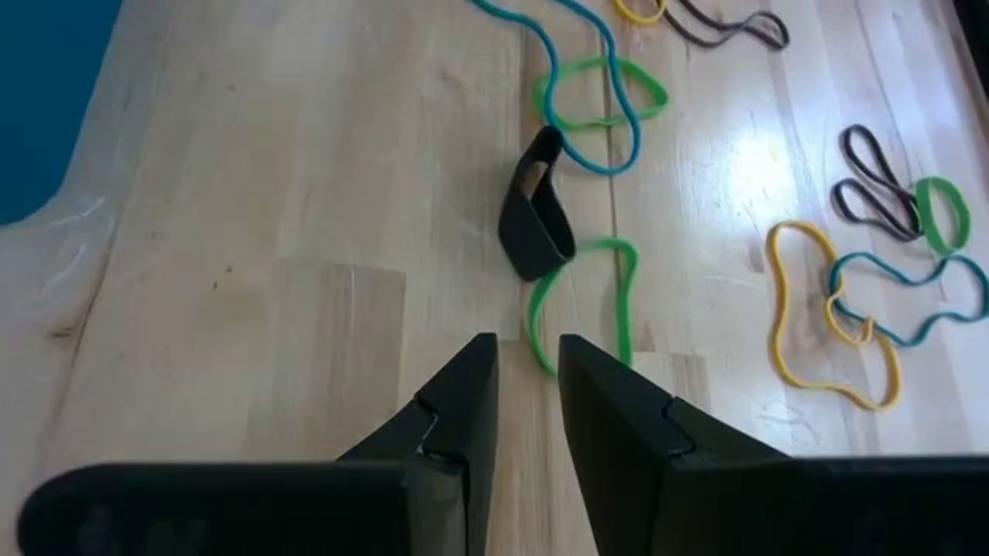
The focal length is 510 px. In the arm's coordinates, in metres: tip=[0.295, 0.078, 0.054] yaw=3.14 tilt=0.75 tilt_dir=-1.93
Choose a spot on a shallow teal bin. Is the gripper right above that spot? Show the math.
Shallow teal bin: pixel (56, 31)
Spot straight below the gripper: (458, 395)
Gap right in the image ≈ -0.134 m
Gap up in the image ≈ 0.104 m
Image right, in the arm's axes = (cos(yaw), sin(yaw)) = (cos(3.14), sin(3.14)) = (-1.000, 0.002)
Image up, in the arm's axes = (-sin(yaw), cos(yaw)) = (-0.002, -1.000)
Move = gap right × image right + gap up × image up = -0.134 × (-1.000, 0.002) + 0.104 × (-0.002, -1.000) = (0.134, -0.104) m
New position = tip + move = (0.295, 0.078) + (0.134, -0.104) = (0.429, -0.026) m
Length of the move = √(0.134² + (-0.104)²) = 0.170 m
Lined up (within 0.02 m)? 0.170 ≥ 0.02, so no
